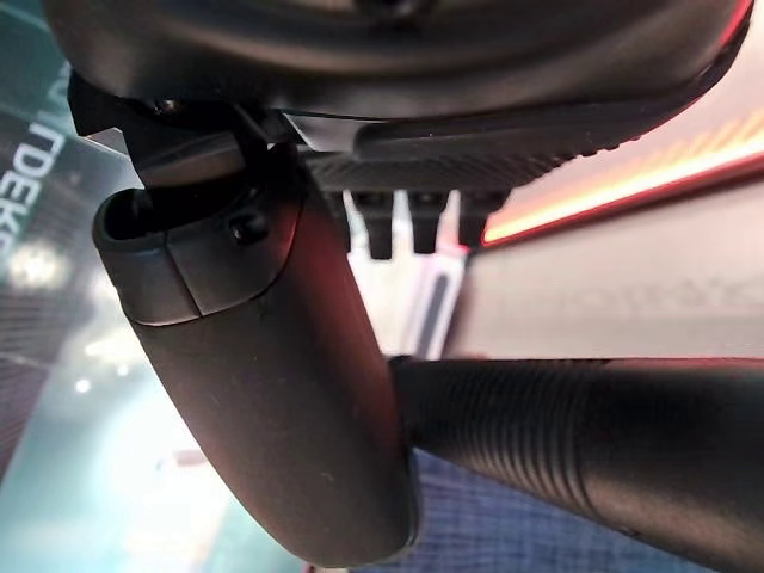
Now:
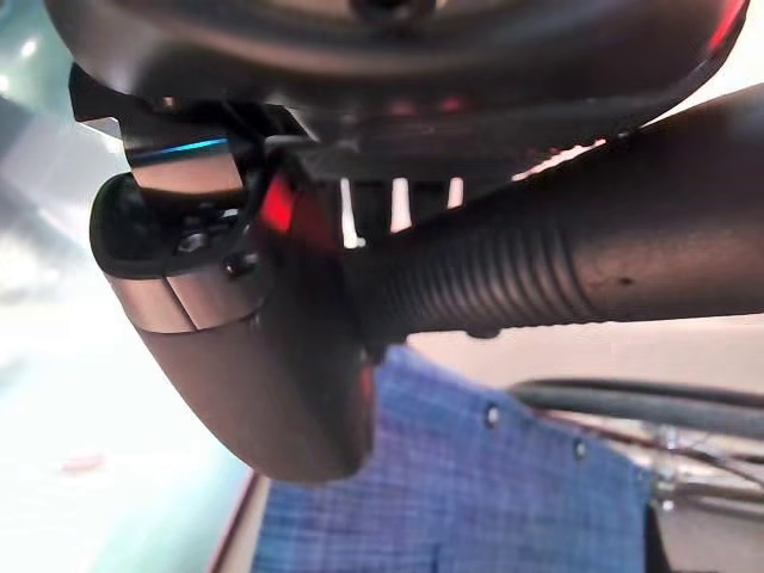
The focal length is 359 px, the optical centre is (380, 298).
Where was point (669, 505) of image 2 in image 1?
out of view
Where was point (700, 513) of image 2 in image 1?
out of view
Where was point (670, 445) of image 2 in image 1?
out of view
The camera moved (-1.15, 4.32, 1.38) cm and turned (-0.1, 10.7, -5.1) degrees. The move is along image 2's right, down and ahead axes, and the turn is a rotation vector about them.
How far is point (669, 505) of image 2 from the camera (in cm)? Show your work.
Same point in image 1: out of view, so can't triangulate
Estimated depth: about 35.2 cm
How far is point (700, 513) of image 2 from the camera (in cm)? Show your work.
Same point in image 1: out of view, so can't triangulate
Estimated depth: about 36.7 cm
